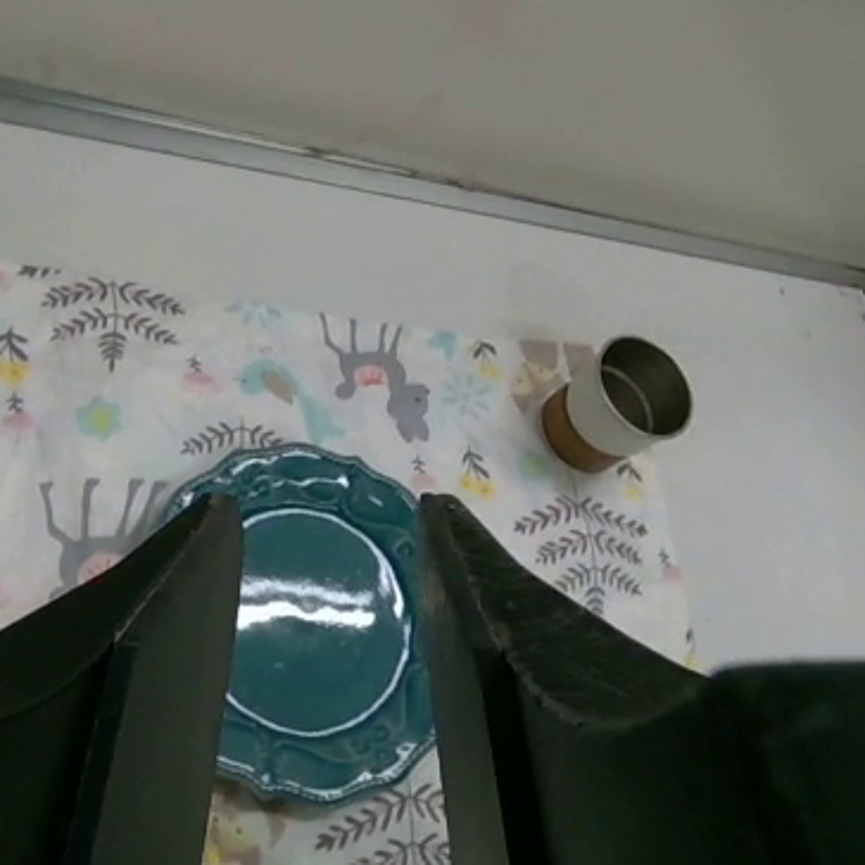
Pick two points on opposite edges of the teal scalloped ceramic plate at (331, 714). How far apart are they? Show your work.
Real size ≈ 20.2 cm
Edge pixels: (280, 447), (348, 796)
Size in pixels = √((348 - 280)² + (796 - 447)²) = 356 px
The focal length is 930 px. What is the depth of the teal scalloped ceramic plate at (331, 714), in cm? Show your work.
Distance = focal length × real size / size in pixels = 930 × 20.2 / 356 = 52.8 cm
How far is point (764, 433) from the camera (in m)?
0.764
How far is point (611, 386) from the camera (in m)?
0.653
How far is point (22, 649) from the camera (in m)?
0.084
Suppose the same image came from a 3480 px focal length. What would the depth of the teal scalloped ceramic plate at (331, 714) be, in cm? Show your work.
Distance = focal length × real size / size in pixels = 3480 × 20.2 / 356 = 197.5 cm
